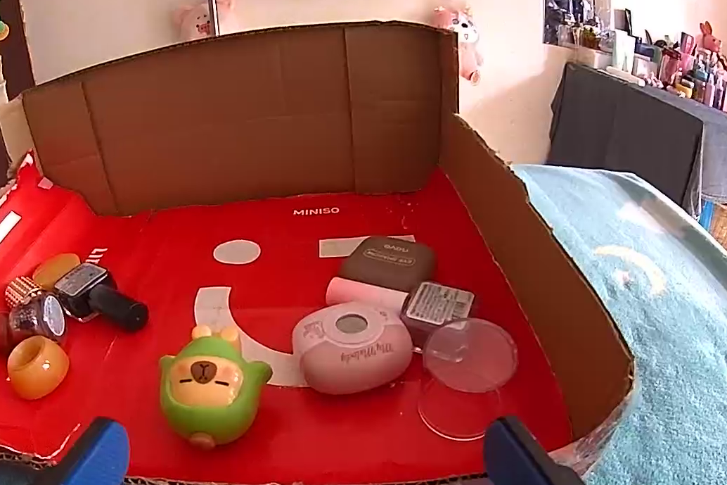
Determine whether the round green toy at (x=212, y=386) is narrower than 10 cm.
yes

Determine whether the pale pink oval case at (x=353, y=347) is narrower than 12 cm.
yes

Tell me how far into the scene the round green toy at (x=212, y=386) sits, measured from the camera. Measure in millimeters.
Around 155 mm.

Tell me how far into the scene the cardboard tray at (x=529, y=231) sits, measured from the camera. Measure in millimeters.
It's 165 mm away.

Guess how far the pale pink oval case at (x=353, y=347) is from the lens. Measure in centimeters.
Its depth is about 17.5 cm.

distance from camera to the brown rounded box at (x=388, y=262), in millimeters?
232 mm from the camera.

